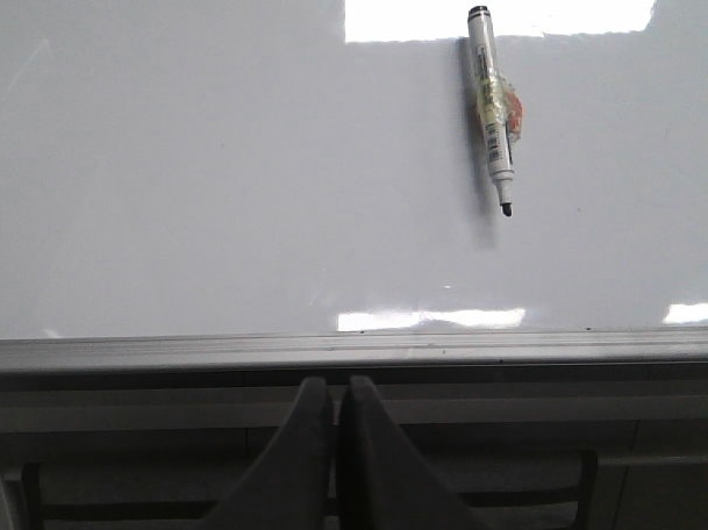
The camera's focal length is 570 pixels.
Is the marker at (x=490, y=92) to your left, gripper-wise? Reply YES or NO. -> NO
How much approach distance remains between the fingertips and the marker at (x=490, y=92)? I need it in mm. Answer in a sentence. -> The gripper's remaining advance to be level with the marker at (x=490, y=92) is 262 mm.
